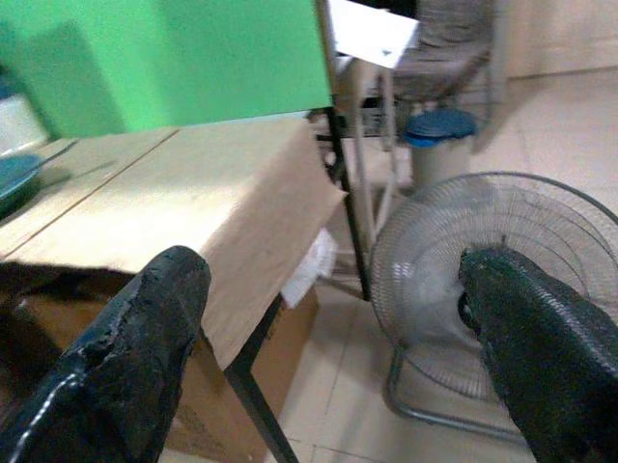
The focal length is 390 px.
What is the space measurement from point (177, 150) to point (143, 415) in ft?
1.682

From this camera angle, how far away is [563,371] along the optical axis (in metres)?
0.063

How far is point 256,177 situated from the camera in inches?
16.18

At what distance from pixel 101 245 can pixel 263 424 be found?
0.335 m

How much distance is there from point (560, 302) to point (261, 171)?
1.222ft

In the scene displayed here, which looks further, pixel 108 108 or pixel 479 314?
pixel 108 108

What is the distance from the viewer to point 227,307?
1.185 ft

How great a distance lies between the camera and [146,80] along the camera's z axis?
60.8 cm

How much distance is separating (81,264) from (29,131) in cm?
50.2

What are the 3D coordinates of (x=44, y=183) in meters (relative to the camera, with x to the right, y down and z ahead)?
(-0.374, -0.063, 0.555)

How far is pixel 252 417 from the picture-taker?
0.529 metres

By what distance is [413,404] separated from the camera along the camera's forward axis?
83.8 centimetres

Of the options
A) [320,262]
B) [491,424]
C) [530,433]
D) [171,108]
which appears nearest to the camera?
[530,433]

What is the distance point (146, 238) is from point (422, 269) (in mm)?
506

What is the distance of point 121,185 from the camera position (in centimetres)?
48.2

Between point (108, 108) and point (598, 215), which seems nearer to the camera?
point (598, 215)

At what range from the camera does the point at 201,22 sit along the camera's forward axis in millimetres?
523

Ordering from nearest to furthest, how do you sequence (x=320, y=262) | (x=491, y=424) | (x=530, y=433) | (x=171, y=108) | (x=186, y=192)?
(x=530, y=433) → (x=186, y=192) → (x=320, y=262) → (x=171, y=108) → (x=491, y=424)

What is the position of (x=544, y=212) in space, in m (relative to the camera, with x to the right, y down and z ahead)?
(0.363, -0.024, 0.601)

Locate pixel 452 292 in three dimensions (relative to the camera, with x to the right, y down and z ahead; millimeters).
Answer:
(247, 111, 673)

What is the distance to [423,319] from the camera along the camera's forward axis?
28.53 inches

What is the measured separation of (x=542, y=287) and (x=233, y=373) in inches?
18.03
